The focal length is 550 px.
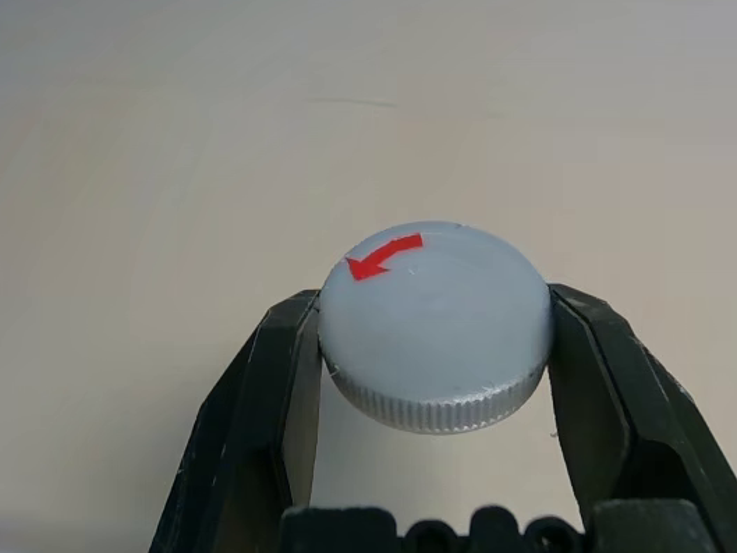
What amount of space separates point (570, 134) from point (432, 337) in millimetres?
291

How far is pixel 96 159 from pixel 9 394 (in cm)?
21.0

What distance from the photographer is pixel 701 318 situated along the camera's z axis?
0.24m

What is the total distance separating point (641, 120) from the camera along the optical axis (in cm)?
35.7

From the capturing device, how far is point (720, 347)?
230 millimetres

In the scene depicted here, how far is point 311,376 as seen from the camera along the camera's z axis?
0.354ft

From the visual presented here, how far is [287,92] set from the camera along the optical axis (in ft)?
1.49

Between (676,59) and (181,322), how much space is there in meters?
0.40

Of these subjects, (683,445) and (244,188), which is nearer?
(683,445)

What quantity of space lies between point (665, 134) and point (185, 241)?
307mm

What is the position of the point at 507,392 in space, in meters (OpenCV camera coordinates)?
(0.027, 0.023, 0.107)

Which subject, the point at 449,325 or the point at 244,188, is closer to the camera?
the point at 449,325

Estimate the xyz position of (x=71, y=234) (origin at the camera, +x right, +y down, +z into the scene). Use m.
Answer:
(-0.187, -0.026, 0.352)

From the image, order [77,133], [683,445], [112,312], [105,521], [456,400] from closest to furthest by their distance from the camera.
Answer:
[683,445] < [456,400] < [105,521] < [112,312] < [77,133]

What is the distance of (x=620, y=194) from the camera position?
30.8 cm

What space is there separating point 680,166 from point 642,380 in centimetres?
28.1

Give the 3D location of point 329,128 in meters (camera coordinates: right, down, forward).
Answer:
(-0.028, -0.108, 0.403)

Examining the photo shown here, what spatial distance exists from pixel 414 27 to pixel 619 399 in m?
0.50

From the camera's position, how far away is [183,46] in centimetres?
55.7

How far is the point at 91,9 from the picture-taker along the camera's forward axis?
2.273 feet

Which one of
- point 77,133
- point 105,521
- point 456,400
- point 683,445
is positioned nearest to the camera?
point 683,445

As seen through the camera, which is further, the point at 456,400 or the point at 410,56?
the point at 410,56

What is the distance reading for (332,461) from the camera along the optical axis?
219 millimetres
